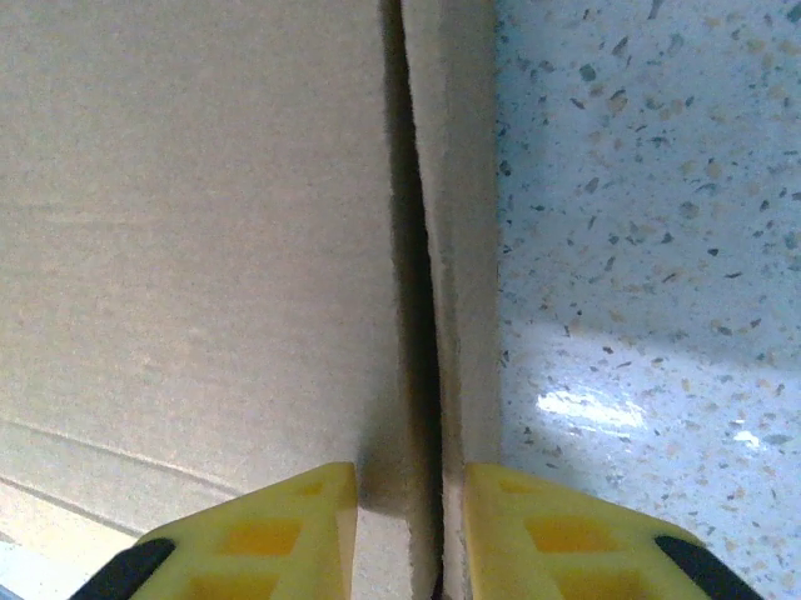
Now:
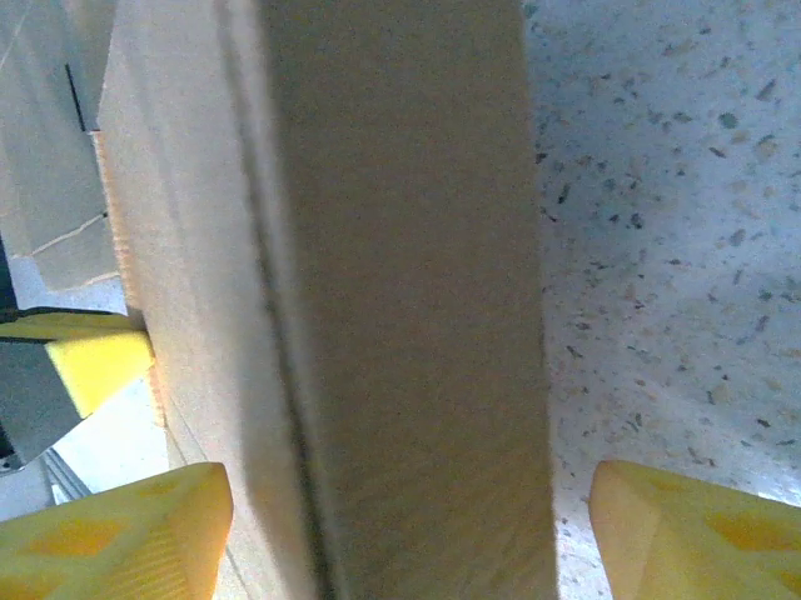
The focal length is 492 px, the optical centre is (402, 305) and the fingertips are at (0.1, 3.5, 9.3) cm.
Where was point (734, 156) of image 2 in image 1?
[591, 108]
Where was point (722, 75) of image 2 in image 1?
[584, 27]
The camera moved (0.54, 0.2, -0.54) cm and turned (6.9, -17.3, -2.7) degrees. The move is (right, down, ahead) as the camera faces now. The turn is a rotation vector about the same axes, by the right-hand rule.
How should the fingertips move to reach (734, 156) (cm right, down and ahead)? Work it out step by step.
Same point in image 1: (591, 108)
Lens distortion: small
Without the rotation = (591, 108) rotated by (-6.9, 17.3, 2.7) degrees = (787, 159)
Disparity in x = 787 - 734 = 53 px
Pixels from centre = 787 - 402 = 385 px
Depth = (focal length * move right - pixels from centre * move ahead) / disparity = (492 * 0.54 - 385 * (-0.54)) / 53 = (265.68 - (-207.9)) / 53 = 473.58 / 53 = 8.9 cm
Right of the camera = (x - centre x) * depth / focal length = (734 - 402) * 8.9 / 492 = 6.0 cm
Down from the camera = (y - centre y) * depth / focal length = (156 - 305) * 8.9 / 492 = -2.7 cm
From the fingertips = (right, down, depth) - fingertips = (6.0, -2.7, 8.9) - (0.1, 3.5, 9.3) = (5.9, -6.2, -0.4) cm
Between the fingers? no
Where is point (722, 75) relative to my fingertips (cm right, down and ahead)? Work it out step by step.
Same point in image 1: (584, 27)
Lens distortion: small
Without the rotation = (584, 27) rotated by (-6.9, 17.3, 2.7) degrees = (775, 73)
Disparity in x = 775 - 722 = 53 px
Pixels from centre = 775 - 402 = 373 px
Depth = (focal length * move right - pixels from centre * move ahead) / disparity = (492 * 0.54 - 373 * (-0.54)) / 53 = (265.68 - (-201.42)) / 53 = 467.1 / 53 = 8.8 cm
Right of the camera = (x - centre x) * depth / focal length = (722 - 402) * 8.8 / 492 = 5.7 cm
Down from the camera = (y - centre y) * depth / focal length = (75 - 305) * 8.8 / 492 = -4.1 cm
From the fingertips = (right, down, depth) - fingertips = (5.7, -4.1, 8.8) - (0.1, 3.5, 9.3) = (5.6, -7.6, -0.5) cm
Between the fingers? no
